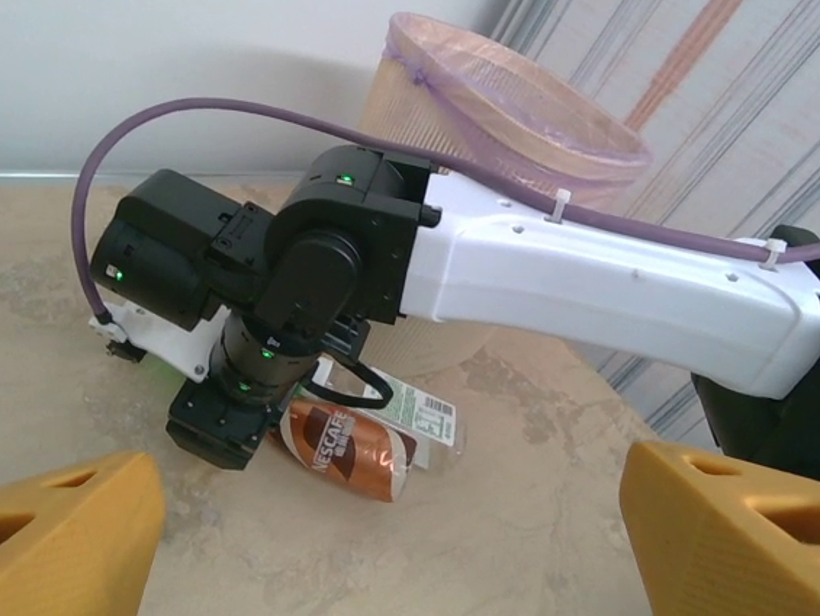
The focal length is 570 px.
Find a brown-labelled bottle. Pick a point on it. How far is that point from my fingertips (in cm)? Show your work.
Where the fingertips would meet: pixel (386, 470), depth ≈ 9.4 cm
Brown-labelled bottle: pixel (346, 449), depth ≈ 44.0 cm
Ahead = object depth - fingertip depth = 44.0 - 9.4 = 34.6 cm
Right of the fingertips ≈ -2.8 cm
Down from the fingertips ≈ 11.0 cm
Straight-line distance = sqrt(ahead^2 + right^2 + down^2) = sqrt(34.6^2 + (-2.8)^2 + 11.0^2) = 36.4 cm
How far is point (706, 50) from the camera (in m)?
0.717
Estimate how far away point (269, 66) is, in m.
0.779
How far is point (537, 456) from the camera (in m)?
0.605
